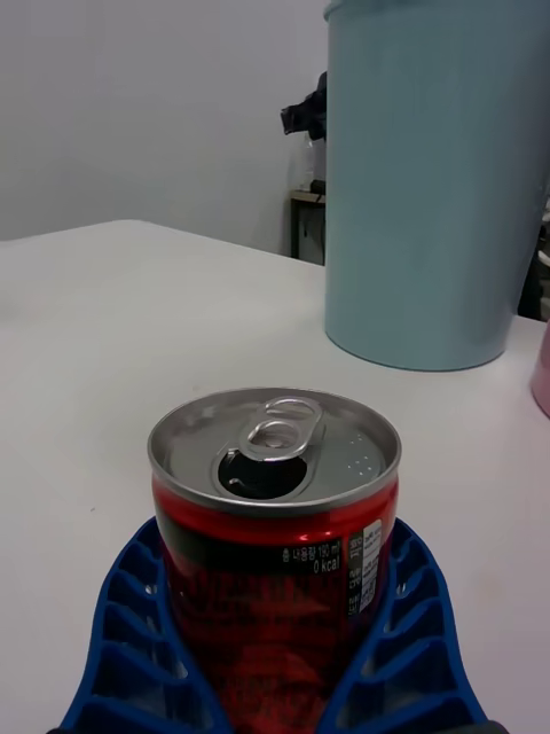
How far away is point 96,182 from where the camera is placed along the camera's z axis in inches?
50.14

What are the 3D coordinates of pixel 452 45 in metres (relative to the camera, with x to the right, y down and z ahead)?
(0.092, -0.166, 0.226)

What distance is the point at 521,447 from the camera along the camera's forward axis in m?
0.250

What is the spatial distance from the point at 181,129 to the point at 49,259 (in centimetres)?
100.8

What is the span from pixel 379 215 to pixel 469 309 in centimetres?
8.7

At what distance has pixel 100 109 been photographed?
3.985ft

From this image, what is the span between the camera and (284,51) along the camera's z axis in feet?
5.163

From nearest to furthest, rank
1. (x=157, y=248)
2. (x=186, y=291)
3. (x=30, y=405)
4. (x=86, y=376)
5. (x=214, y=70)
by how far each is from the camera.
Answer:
(x=30, y=405)
(x=86, y=376)
(x=186, y=291)
(x=157, y=248)
(x=214, y=70)

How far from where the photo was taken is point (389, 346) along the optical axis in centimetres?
32.5

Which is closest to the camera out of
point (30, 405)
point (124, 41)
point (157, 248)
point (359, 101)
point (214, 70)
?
point (359, 101)

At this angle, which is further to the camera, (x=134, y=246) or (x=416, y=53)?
(x=134, y=246)

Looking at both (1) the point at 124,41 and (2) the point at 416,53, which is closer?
(2) the point at 416,53

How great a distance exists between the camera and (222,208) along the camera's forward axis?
161.1cm

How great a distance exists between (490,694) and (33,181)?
1366mm

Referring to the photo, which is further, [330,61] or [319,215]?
[319,215]

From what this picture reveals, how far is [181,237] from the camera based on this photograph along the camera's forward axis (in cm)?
68.4

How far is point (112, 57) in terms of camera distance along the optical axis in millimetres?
1194

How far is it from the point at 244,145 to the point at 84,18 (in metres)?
0.604

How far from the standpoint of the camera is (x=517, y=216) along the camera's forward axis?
275 mm

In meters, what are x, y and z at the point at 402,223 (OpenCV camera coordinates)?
(0.082, -0.092, 0.280)

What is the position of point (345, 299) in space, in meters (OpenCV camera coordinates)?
(0.056, -0.053, 0.337)

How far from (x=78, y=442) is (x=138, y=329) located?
0.155 metres

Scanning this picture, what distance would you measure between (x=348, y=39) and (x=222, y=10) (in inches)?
57.16
